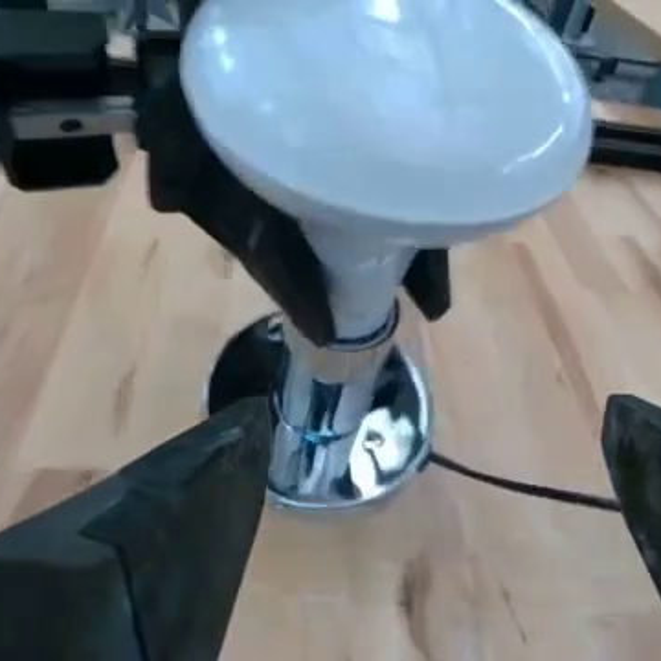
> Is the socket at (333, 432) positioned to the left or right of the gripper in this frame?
left
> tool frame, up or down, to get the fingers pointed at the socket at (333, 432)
down
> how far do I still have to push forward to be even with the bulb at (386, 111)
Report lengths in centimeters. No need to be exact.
5 centimeters
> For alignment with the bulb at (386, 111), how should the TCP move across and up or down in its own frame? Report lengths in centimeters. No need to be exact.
left by 1 centimeter, up by 5 centimeters
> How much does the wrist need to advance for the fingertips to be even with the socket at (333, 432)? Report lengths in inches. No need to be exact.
5 inches
